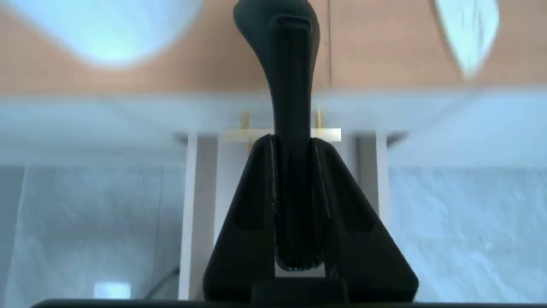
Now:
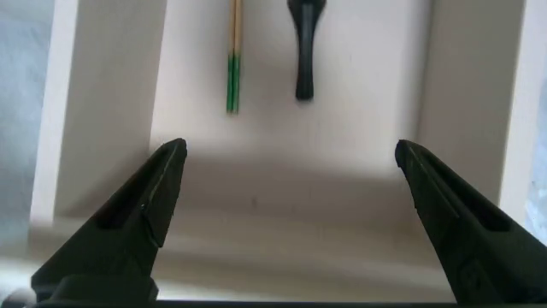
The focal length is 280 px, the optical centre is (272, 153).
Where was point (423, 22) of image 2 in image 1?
[359, 174]
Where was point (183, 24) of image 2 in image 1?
[225, 186]
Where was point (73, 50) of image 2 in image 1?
[190, 237]
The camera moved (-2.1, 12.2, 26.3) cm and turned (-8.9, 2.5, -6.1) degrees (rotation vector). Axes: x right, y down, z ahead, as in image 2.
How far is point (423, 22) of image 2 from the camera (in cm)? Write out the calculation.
Match in image 1: (359, 174)
Lens distortion: small
With the camera's turn undone = (359, 174) rotated by (8.9, -2.5, 6.1) degrees = (345, 139)
Shift in y = 139 - 22 = 117 px
Pixels from centre = 139 - 153 = -14 px
Depth = (focal length × move down - pixels from centre × move ahead) / shift = (280 × 12.2 - (-14) × 26.3) / 117 = (3416 - (-368.2)) / 117 = 3784.2 / 117 = 32.3 cm
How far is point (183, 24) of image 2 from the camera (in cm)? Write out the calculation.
Match in image 1: (225, 186)
Lens distortion: small
With the camera's turn undone = (225, 186) rotated by (8.9, -2.5, 6.1) degrees = (212, 137)
Shift in y = 137 - 24 = 113 px
Pixels from centre = 137 - 153 = -16 px
Depth = (focal length × move down - pixels from centre × move ahead) / shift = (280 × 12.2 - (-16) × 26.3) / 113 = (3416 - (-420.8)) / 113 = 3836.8 / 113 = 34.0 cm
